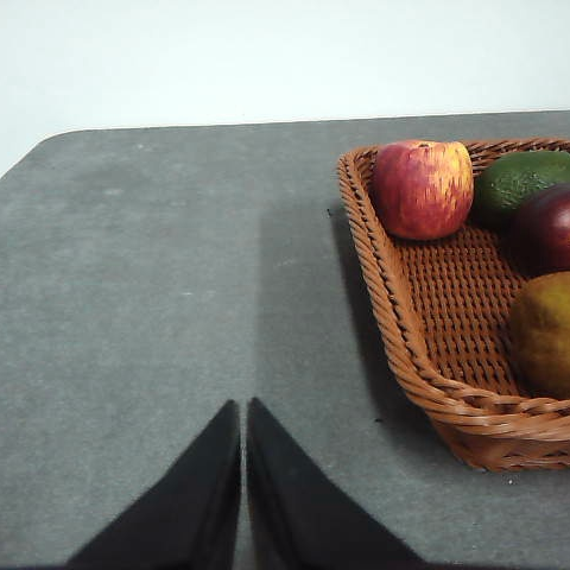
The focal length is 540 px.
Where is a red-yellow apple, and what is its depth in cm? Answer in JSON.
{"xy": [420, 195], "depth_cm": 36.3}
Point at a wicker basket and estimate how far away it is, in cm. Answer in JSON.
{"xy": [442, 293], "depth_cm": 34.2}
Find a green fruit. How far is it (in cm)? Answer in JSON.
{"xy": [515, 175], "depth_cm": 37.8}
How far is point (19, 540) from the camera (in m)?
0.223
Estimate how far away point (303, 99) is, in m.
0.692
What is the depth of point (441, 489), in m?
0.235
